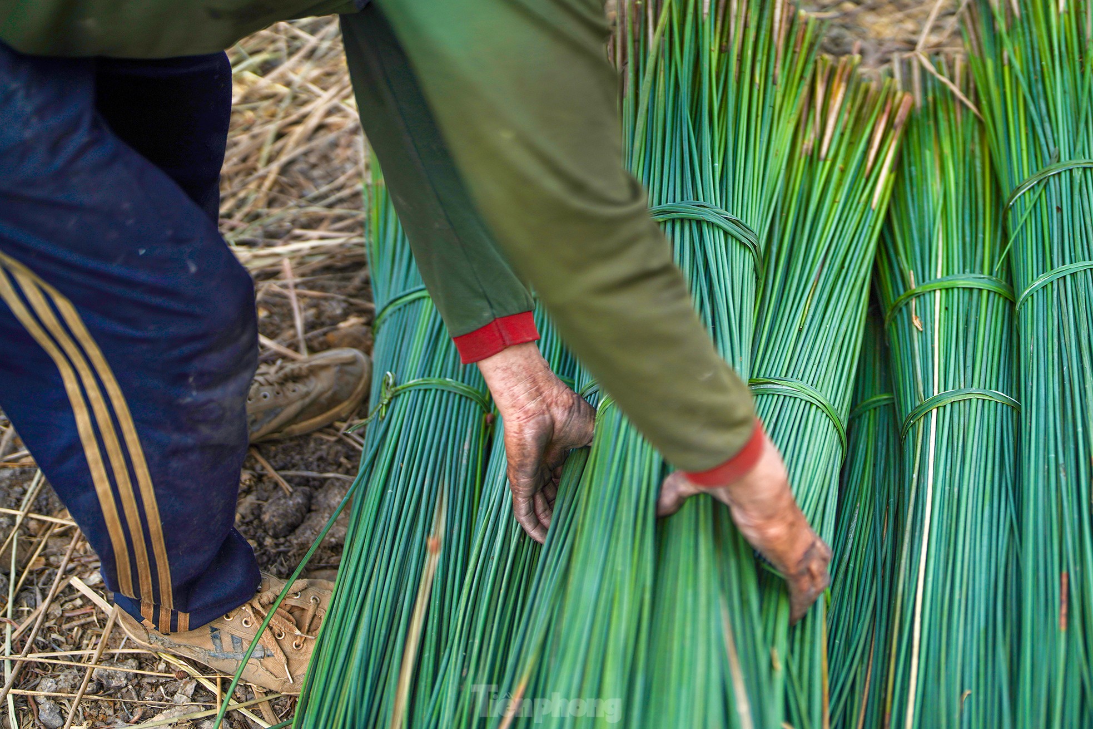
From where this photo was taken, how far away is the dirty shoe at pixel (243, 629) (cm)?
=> around 141.1 centimeters
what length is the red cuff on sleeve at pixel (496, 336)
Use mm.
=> around 88 millimeters
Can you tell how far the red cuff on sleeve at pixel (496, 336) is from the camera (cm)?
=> around 132.8 centimeters
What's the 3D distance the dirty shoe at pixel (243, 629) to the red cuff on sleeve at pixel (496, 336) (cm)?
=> around 45.8 centimeters
